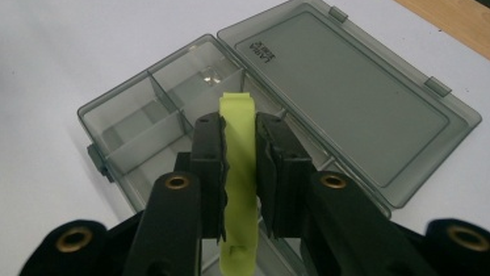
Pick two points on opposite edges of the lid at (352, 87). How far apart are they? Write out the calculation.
True size ≈ 20.2 cm
Edges: (269, 11), (436, 164)
Size in the image = √((436 - 269)² + (164 - 11)²) = 226 px
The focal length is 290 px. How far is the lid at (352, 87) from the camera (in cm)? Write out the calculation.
Distance from the camera = focal length × true size / size in the image = 290 × 20.2 / 226 = 25.9 cm
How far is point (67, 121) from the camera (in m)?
0.263
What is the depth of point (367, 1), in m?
0.322
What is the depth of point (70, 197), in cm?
23.0
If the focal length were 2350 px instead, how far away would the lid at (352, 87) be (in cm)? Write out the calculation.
Distance from the camera = focal length × true size / size in the image = 2350 × 20.2 / 226 = 210.0 cm
